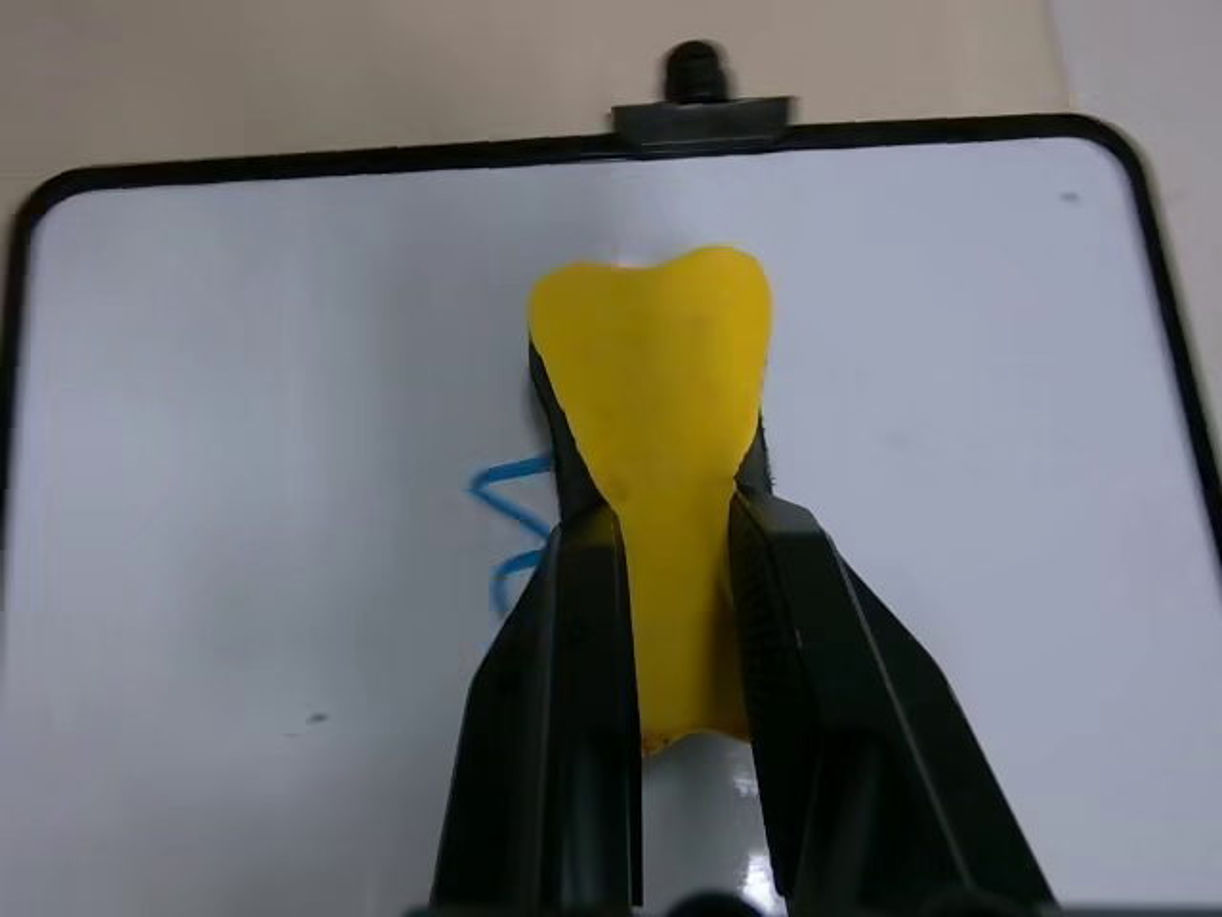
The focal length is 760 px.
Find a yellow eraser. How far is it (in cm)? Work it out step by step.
Position in the image: (653, 421)
Endpoints: (645, 268), (707, 730)
Size in the image = √((707 − 645)² + (730 − 268)²) = 466 px
True size ≈ 6.4 cm
Depth = focal length × true size / size in the image = 760 × 6.4 / 466 = 10.4 cm
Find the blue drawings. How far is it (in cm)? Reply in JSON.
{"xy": [514, 514], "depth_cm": 11.7}
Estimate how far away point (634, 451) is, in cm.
10.3
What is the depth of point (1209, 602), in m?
0.12
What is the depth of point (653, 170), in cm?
13.1
